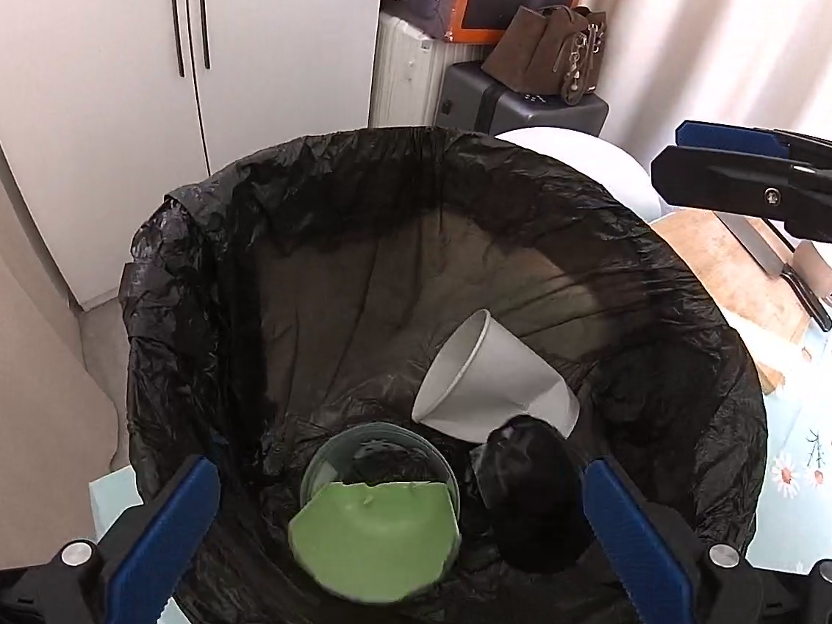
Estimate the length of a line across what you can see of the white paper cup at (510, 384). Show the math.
Real size ≈ 7.0 cm
Edge pixels: (462, 439), (537, 354)
Apparent size = √((537 - 462)² + (439 - 354)²) = 113 px
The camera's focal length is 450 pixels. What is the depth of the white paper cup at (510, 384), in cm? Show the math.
Distance from the camera = focal length × real size / apparent size = 450 × 7.0 / 113 = 27.9 cm
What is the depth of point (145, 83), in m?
0.79
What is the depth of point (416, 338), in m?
0.31
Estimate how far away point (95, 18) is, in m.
0.60
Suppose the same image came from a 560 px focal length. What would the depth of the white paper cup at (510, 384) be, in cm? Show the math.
Distance from the camera = focal length × real size / apparent size = 560 × 7.0 / 113 = 34.7 cm
